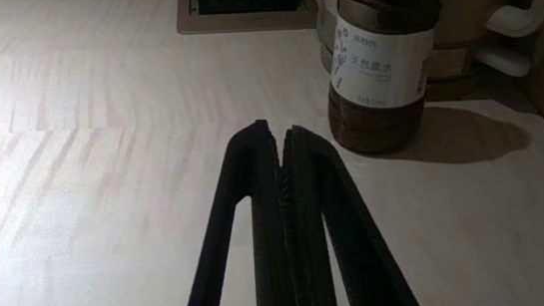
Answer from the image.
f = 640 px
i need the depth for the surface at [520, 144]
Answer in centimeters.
45 cm

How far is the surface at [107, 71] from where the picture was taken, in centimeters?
53 cm

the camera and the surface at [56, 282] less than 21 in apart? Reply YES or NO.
YES

